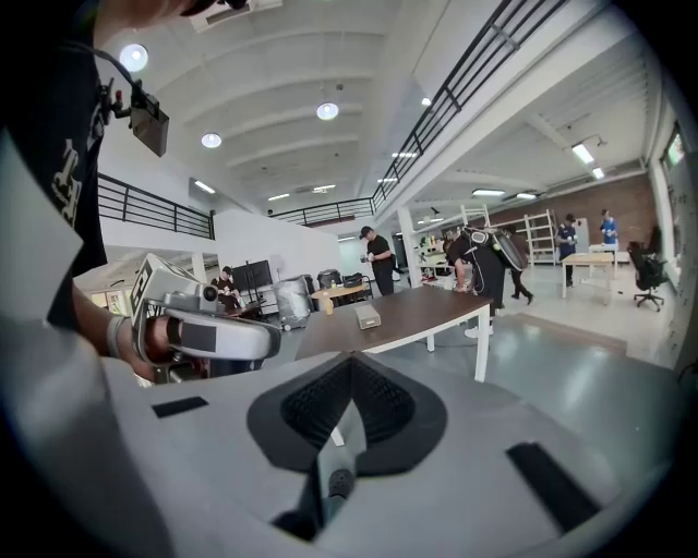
In this picture, how far from the camera is point (257, 203)? Report lengths in m.

5.83 m

Determine the distance from point (239, 234) to the box near (369, 316). Report lengths in m.

5.00 m

How far away from the viewer does point (406, 125) sit? Report lengths in m.

3.44 m

